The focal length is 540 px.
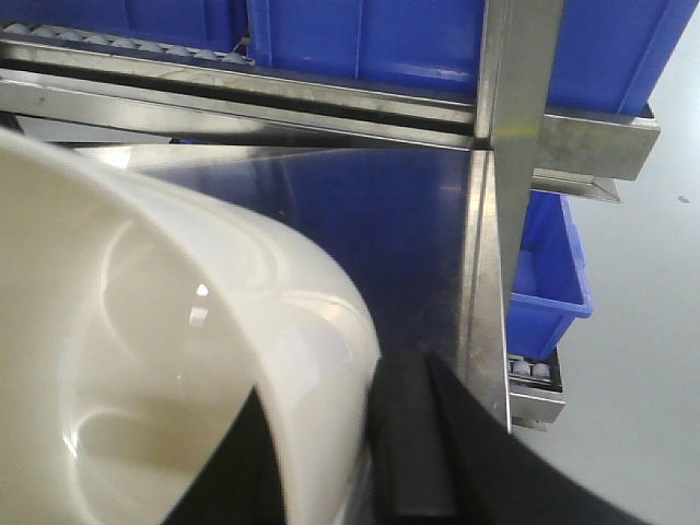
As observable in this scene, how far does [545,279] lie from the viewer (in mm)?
1134

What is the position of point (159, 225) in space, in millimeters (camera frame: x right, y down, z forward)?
(-30, -3, 85)

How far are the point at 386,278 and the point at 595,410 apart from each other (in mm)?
935

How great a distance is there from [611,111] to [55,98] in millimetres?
577

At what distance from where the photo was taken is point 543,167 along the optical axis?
1.883ft

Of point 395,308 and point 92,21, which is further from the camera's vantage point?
point 92,21

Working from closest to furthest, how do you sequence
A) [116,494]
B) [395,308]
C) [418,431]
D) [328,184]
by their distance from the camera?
1. [418,431]
2. [116,494]
3. [395,308]
4. [328,184]

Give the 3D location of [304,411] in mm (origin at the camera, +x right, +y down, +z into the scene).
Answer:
(-7, 26, 83)

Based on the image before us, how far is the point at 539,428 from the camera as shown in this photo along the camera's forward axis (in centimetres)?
109.4

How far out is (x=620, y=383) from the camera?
118.8 centimetres

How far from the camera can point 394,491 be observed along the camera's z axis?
77 millimetres

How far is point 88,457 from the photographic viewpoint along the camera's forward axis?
6.22 inches

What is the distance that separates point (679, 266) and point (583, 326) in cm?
35.4

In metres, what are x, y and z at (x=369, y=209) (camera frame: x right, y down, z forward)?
(0.016, -0.032, 0.486)

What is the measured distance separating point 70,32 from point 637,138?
2.125ft

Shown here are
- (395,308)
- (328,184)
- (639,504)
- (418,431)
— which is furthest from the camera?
(639,504)

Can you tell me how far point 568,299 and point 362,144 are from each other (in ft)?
1.986

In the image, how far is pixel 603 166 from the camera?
0.566m

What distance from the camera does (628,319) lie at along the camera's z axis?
1.318m

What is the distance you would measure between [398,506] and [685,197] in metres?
1.894

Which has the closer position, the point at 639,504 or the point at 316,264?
the point at 316,264

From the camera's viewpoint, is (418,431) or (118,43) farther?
(118,43)

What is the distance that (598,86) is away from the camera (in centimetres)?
53.0
